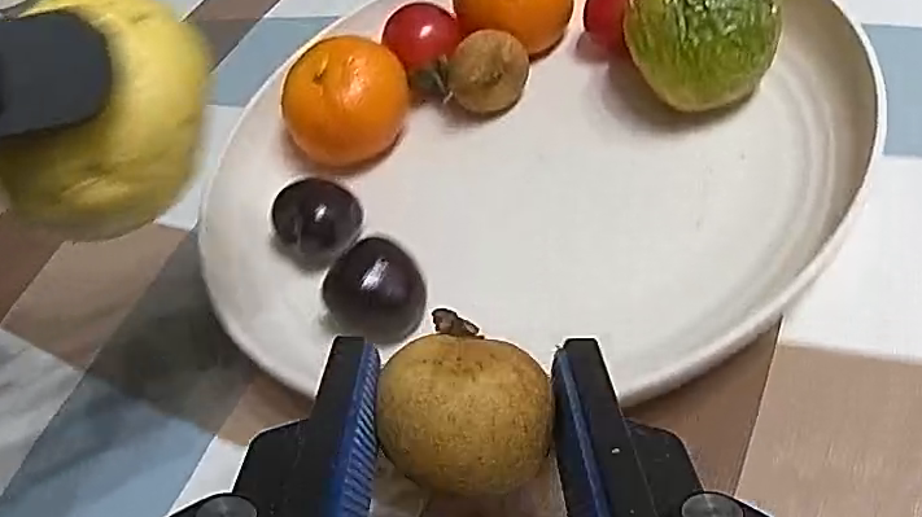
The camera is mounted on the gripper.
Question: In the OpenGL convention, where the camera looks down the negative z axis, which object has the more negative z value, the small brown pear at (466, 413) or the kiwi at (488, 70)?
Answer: The kiwi.

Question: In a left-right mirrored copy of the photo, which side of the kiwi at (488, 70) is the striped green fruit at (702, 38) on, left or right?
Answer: Left.

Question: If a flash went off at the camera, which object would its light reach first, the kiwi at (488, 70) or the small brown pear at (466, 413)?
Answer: The small brown pear.

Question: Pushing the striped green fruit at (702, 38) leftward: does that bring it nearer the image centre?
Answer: Yes.

